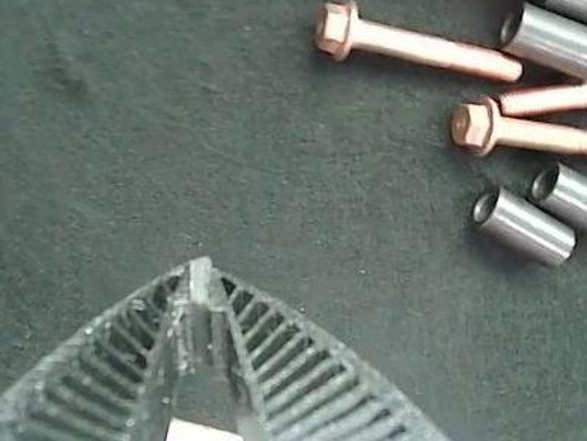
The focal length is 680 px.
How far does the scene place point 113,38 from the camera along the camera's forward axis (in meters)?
0.243

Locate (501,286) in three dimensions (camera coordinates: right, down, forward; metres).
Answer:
(0.076, 0.024, 0.250)

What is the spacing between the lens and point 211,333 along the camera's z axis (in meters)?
0.120

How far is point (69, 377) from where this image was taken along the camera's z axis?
99 millimetres

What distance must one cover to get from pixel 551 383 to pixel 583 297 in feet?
0.108

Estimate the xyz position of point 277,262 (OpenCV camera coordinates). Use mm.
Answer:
(-6, 15, 245)

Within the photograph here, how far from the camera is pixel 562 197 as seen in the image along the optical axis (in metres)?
0.244

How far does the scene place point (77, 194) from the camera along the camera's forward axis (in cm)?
24.2

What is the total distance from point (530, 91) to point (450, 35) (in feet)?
0.115

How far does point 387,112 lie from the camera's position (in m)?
0.248

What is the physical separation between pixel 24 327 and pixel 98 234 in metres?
0.041

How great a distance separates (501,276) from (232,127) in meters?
0.112

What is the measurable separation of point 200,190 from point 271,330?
0.137 metres

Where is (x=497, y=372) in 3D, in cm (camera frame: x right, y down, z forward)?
(7.4, 5.5, 24.9)

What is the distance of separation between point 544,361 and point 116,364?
0.190 m

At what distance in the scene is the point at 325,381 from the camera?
10.1 cm

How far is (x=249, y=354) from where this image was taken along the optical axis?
10.8 centimetres

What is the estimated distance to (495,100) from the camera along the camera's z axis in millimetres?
246
